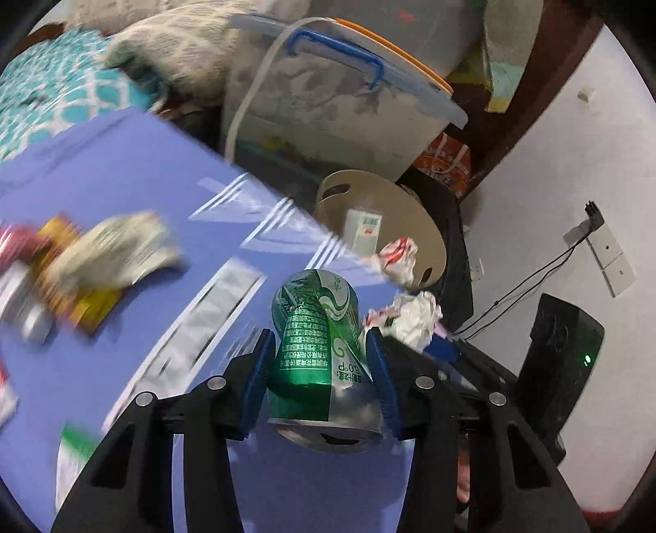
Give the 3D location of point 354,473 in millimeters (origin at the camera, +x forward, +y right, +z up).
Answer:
(144, 24, -147)

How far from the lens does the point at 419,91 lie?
29.0 centimetres

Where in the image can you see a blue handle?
(343,48)

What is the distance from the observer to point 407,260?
0.368m

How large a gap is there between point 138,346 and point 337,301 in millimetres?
142

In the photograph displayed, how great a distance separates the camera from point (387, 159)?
423mm

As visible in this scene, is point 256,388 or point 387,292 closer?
point 256,388

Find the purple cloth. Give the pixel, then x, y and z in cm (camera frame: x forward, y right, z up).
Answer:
(123, 164), at (21.4, -24.2, 13.6)

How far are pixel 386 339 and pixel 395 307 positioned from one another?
74 mm

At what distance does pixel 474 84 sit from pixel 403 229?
0.365 metres

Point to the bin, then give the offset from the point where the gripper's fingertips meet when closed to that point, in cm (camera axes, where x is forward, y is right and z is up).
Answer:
(431, 230), offset (26.1, 18.5, 11.1)

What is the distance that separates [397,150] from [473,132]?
0.863m

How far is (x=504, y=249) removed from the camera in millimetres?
737

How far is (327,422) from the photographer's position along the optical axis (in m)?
0.081

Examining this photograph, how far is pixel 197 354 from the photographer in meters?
0.153

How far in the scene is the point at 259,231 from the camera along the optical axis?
0.230 meters

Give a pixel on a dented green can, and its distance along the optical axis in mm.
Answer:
(316, 312), 115 mm

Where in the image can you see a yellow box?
(82, 304)

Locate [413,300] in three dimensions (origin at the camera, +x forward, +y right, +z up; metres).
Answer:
(0.176, 0.067, -0.018)

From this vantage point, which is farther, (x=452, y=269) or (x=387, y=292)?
(x=452, y=269)

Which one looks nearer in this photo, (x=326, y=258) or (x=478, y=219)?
(x=326, y=258)

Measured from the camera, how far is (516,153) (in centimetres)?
76.9
